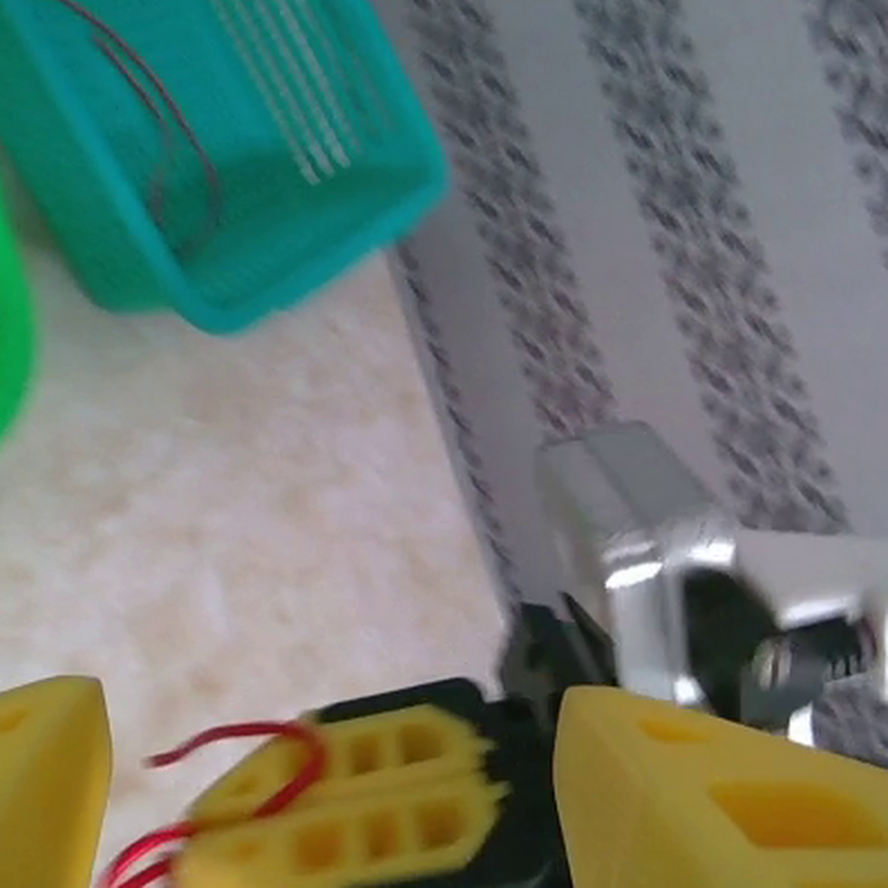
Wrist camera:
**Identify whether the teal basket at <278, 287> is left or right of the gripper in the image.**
left

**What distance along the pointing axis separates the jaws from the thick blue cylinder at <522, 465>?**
not in view

